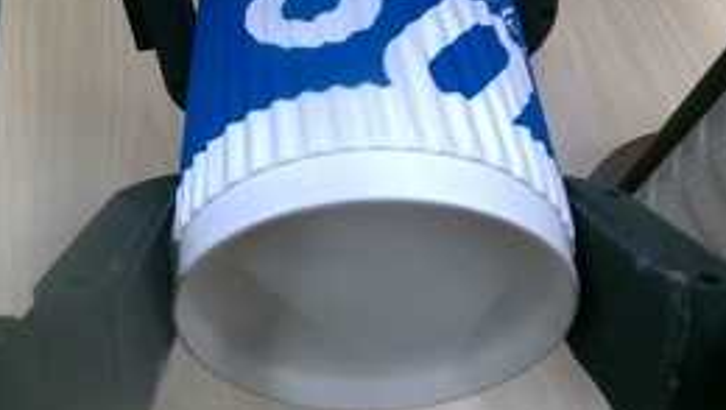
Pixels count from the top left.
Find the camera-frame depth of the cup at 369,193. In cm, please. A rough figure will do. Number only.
7

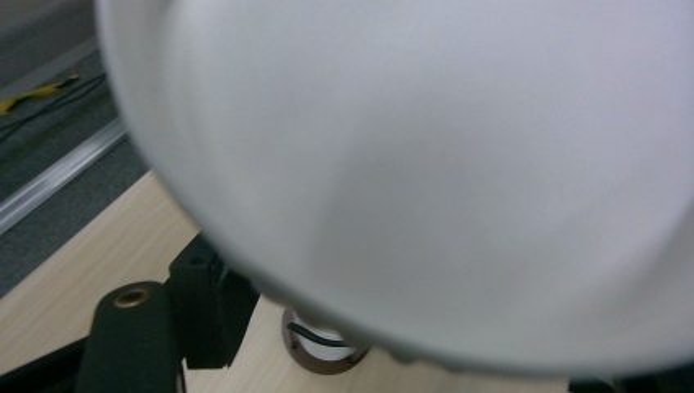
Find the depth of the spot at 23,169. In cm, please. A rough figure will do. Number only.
120

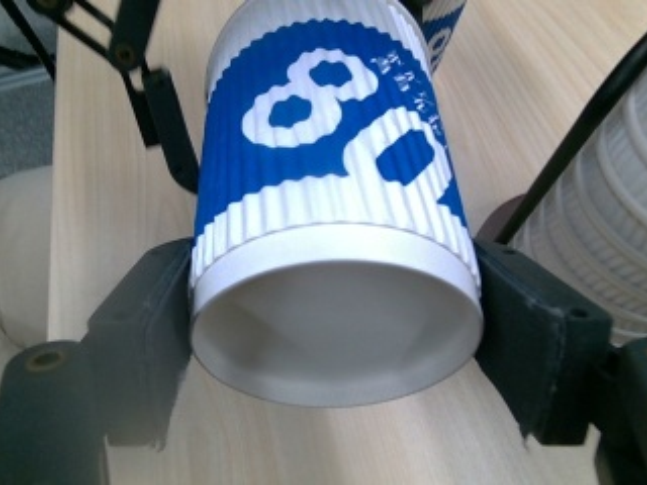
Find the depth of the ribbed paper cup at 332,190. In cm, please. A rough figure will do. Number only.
8

